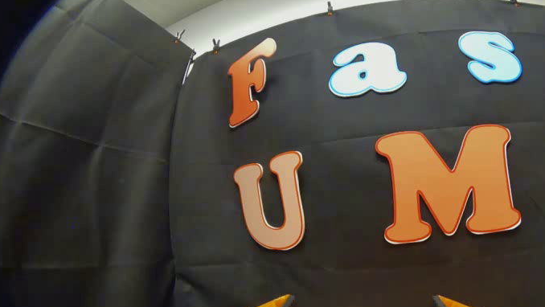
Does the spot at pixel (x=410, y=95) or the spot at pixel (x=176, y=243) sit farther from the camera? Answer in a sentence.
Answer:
Looking at the spot at pixel (x=410, y=95) and the spot at pixel (x=176, y=243), the one further back is the spot at pixel (x=176, y=243).
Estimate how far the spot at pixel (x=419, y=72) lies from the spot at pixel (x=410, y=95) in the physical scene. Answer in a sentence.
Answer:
The spot at pixel (x=410, y=95) and the spot at pixel (x=419, y=72) are 11.4 cm apart.
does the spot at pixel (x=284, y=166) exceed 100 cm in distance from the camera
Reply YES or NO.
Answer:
NO.
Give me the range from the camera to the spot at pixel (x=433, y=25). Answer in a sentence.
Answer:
From the viewpoint of this photo, the spot at pixel (x=433, y=25) is 77.2 cm away.
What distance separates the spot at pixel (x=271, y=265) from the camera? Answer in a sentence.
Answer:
The depth of the spot at pixel (x=271, y=265) is 73.7 cm.
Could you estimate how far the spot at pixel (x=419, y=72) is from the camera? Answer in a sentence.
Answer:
The spot at pixel (x=419, y=72) appears at a camera distance of 71.5 cm.
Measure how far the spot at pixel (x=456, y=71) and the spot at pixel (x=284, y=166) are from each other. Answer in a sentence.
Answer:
distance from the spot at pixel (x=456, y=71) to the spot at pixel (x=284, y=166) is roughly 67.1 cm
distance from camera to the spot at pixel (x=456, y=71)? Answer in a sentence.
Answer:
In camera coordinates, the spot at pixel (x=456, y=71) has a depth of 64.5 cm.
